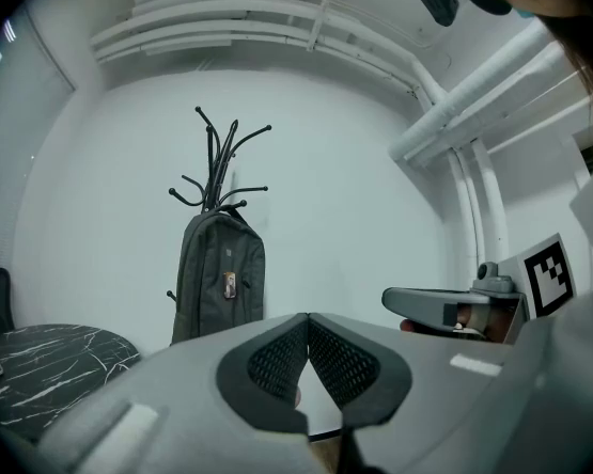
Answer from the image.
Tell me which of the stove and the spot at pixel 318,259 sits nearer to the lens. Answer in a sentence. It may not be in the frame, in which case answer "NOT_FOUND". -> NOT_FOUND
